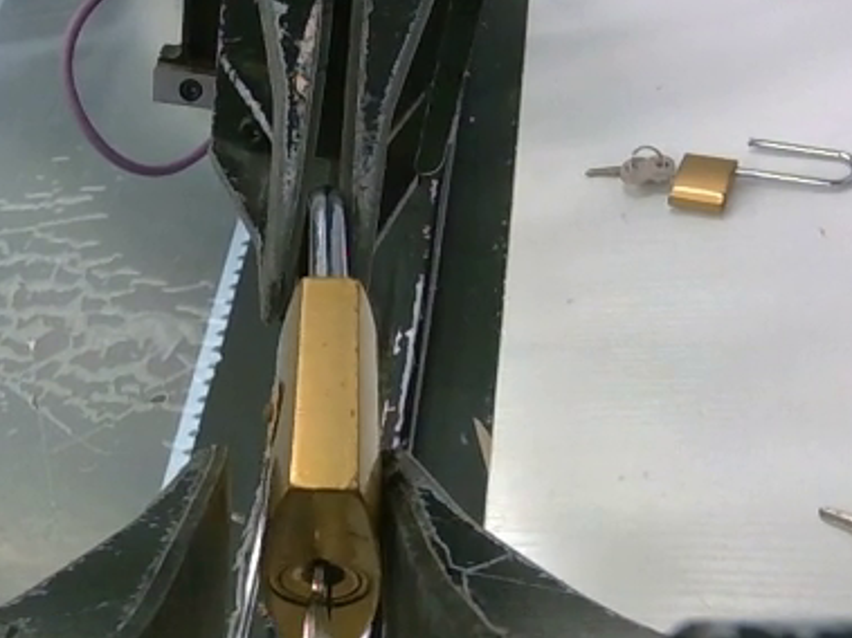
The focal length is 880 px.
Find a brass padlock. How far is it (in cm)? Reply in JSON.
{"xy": [322, 515], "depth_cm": 10.9}
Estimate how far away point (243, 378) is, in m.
0.483
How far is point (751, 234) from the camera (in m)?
0.422
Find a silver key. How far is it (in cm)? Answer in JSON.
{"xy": [646, 167], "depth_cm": 45.6}
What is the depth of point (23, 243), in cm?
62.1
